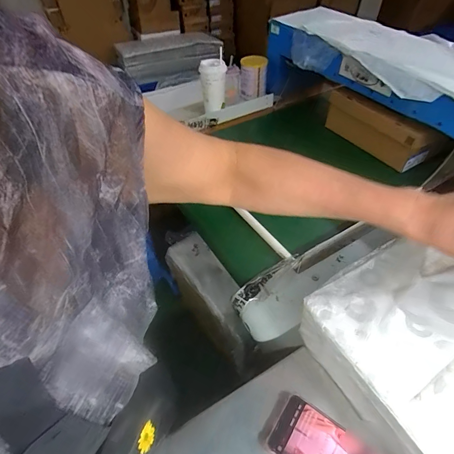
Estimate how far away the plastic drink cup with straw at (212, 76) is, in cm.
102.4
